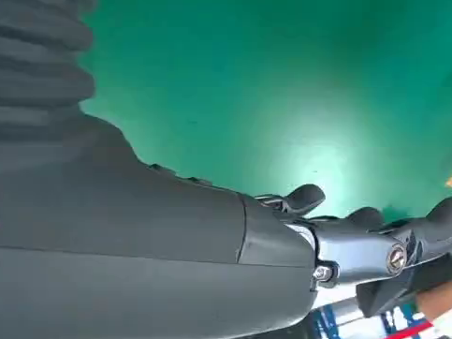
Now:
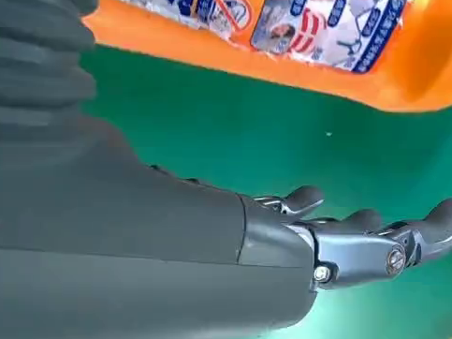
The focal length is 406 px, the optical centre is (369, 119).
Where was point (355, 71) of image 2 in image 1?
out of view
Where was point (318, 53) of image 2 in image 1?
out of view
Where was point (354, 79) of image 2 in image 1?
out of view
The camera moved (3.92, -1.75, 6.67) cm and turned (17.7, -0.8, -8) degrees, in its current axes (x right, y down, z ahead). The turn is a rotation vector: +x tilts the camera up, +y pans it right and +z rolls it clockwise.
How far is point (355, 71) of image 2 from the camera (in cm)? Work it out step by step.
Same point in image 1: out of view, so can't triangulate
Depth by eye ~ 17.6 cm
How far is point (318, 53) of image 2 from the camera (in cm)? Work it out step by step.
Same point in image 1: out of view, so can't triangulate
Depth by eye ~ 16.4 cm
